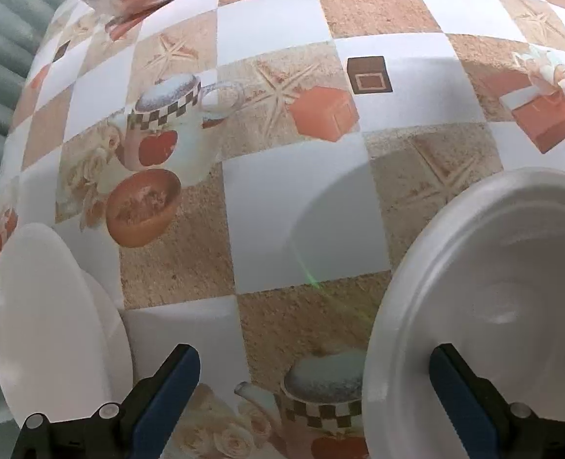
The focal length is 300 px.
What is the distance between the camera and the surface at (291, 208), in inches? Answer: 5.1 inches
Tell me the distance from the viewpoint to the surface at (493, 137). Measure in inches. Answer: 4.6 inches
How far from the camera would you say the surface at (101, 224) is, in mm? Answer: 154 millimeters
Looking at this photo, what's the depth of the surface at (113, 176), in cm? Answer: 15.7 centimeters
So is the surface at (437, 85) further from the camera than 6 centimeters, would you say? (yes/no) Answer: Yes
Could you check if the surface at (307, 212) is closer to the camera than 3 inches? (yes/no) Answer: No
